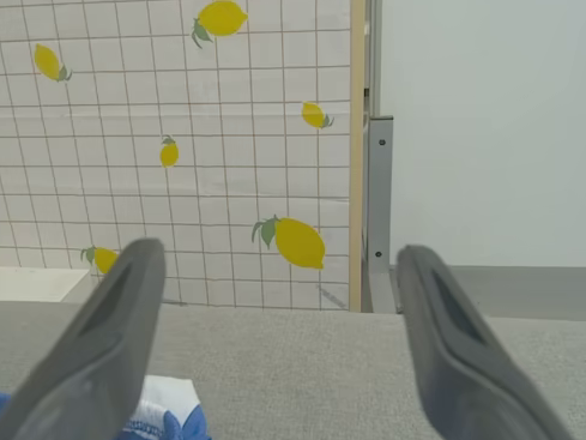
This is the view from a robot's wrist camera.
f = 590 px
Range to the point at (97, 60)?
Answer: About 0.904 metres
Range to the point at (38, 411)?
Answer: About 0.074 metres
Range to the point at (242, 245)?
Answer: About 0.996 metres
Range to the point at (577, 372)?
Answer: About 0.397 metres
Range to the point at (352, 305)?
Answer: About 1.012 metres
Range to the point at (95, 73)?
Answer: About 0.912 metres
